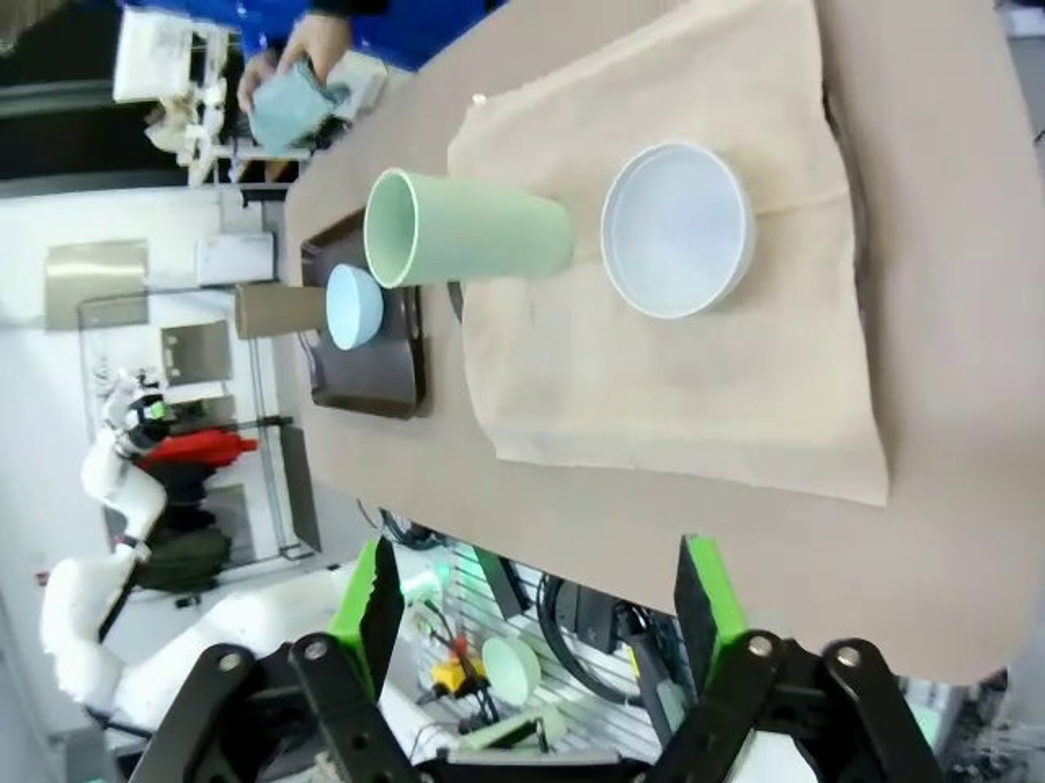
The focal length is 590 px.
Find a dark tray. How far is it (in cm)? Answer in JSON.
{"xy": [376, 379], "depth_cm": 83.9}
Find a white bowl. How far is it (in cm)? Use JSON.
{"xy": [676, 211], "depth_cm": 39.5}
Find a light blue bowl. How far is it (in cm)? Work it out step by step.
Position in the image: (353, 300)
Endpoints: (355, 268), (355, 346)
Size in the image = 346 - 268 = 78 px
Physical size: about 10.2 cm
Distance from the camera = focal length * physical size / size in the image = 590 * 10.2 / 78 = 77.2 cm
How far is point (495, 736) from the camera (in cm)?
76.8
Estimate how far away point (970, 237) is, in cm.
26.1
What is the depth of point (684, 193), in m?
0.385
